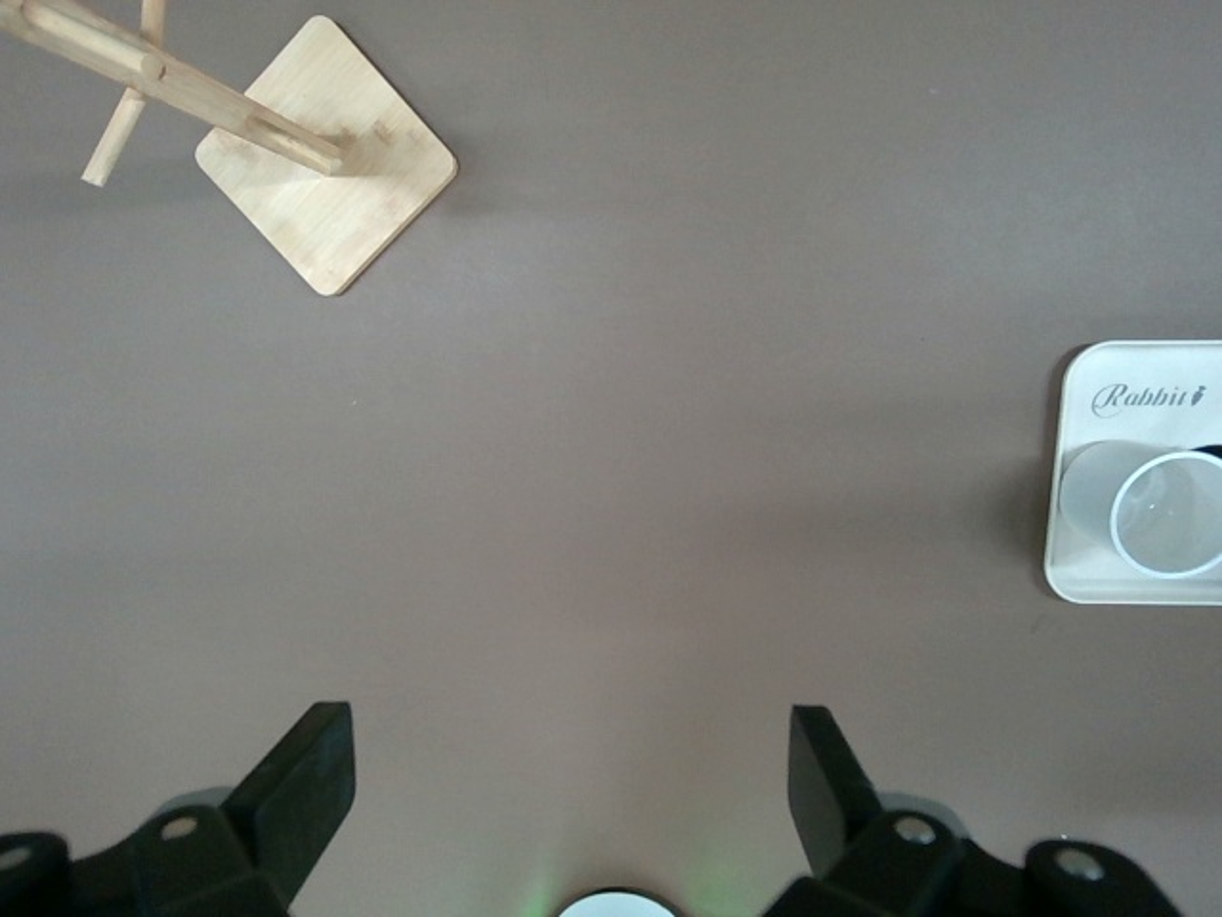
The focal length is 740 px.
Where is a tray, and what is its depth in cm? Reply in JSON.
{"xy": [1131, 390], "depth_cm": 59.7}
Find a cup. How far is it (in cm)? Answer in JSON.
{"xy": [1148, 501], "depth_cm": 61.3}
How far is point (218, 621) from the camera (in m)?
0.690
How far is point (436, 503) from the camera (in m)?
0.655
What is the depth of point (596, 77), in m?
0.583
